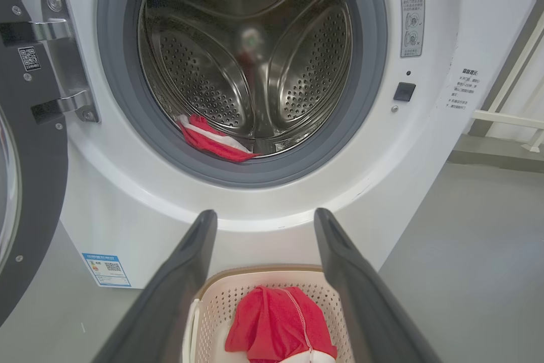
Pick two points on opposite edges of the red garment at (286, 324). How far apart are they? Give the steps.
True span ≈ 16.9 cm
Opposite edges: (232, 324), (326, 324)
Span in the image = 326 - 232 = 94 px
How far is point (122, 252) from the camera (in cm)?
44.9
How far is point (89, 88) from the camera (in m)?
0.293
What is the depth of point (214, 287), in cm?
43.9
